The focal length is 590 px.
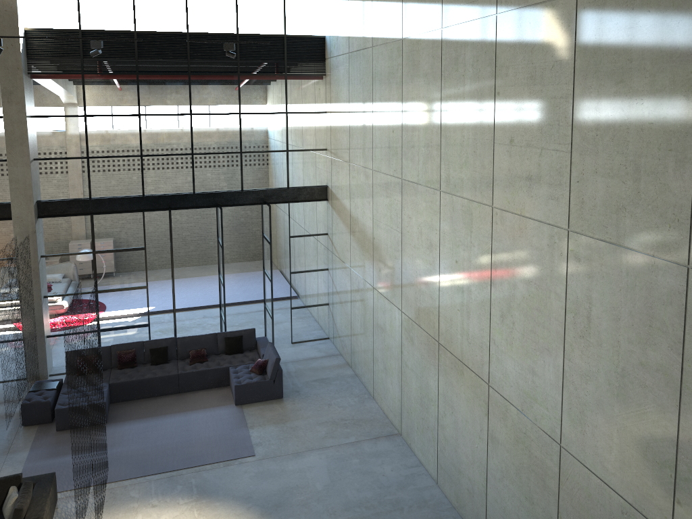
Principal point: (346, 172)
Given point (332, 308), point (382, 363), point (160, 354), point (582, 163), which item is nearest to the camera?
point (582, 163)

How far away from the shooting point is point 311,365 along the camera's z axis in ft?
43.4

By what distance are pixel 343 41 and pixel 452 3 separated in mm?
4863

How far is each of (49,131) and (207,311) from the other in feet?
22.6

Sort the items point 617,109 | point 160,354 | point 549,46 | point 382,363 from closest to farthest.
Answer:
point 617,109
point 549,46
point 382,363
point 160,354

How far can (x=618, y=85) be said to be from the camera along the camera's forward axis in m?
5.18

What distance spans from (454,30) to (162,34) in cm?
735

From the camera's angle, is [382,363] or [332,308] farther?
[332,308]

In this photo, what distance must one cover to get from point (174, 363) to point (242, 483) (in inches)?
153

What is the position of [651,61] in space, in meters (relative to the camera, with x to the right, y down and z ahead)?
(2.48, -0.91, 4.82)

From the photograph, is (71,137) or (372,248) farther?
(71,137)

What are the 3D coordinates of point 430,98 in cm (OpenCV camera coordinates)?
(124, -110, 873)

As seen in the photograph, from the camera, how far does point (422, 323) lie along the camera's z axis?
9.36 m

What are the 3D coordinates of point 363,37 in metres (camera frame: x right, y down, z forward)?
(0.34, -2.59, 11.34)

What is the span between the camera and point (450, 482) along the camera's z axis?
28.4 ft

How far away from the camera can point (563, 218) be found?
19.6ft

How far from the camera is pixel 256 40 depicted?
44.0ft

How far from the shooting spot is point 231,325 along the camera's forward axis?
15.7 metres

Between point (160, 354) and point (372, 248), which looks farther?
point (160, 354)

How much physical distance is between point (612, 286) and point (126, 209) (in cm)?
1047

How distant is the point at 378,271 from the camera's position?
36.5ft

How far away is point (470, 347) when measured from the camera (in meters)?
7.91

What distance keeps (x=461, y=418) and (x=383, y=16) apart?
6.56m
